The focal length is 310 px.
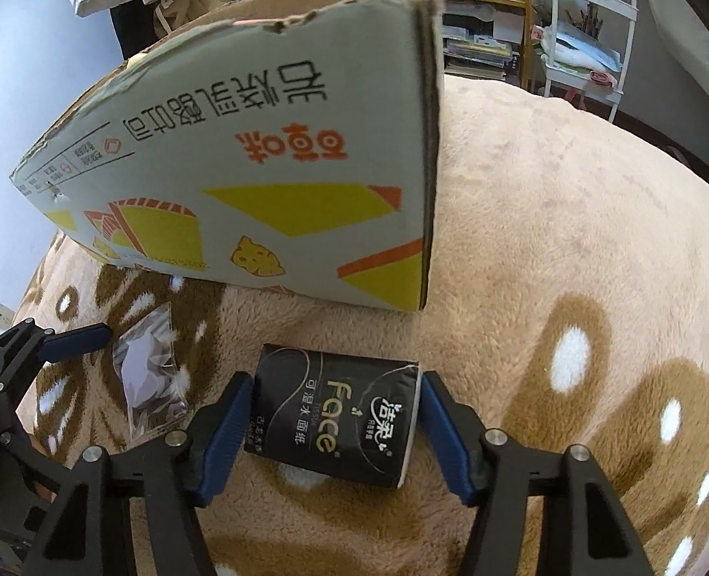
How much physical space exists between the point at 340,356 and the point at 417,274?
4.0 centimetres

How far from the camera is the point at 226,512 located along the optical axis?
0.337 feet

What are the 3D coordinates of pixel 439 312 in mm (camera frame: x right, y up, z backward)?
(36, -10, -126)

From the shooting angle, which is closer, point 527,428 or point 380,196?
point 380,196

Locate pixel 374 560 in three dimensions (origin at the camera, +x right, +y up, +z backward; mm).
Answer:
(10, -106, -85)

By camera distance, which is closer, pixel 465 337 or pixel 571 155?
pixel 465 337

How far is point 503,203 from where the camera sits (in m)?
0.14

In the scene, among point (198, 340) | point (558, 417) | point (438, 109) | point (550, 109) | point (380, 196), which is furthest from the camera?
point (550, 109)

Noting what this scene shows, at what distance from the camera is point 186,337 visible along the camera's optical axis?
5.64 inches

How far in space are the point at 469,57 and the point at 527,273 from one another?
32.66 inches

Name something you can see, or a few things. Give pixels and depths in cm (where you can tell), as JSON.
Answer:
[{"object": "bag", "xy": [148, 366], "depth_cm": 13.1}, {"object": "white rack", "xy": [548, 42]}, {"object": "wall", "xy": [3, 67]}, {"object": "black tissue pack", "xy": [337, 415], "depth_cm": 9.9}, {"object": "printed cardboard box", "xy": [257, 186], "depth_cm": 7.3}]

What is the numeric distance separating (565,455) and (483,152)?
16.8 cm

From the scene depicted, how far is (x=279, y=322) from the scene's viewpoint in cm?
13.5

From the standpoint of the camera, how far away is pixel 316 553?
90 mm

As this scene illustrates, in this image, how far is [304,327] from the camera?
0.438 ft

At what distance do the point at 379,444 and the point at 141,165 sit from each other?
11.7 centimetres

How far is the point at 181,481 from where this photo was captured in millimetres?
57

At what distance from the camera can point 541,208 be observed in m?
0.14
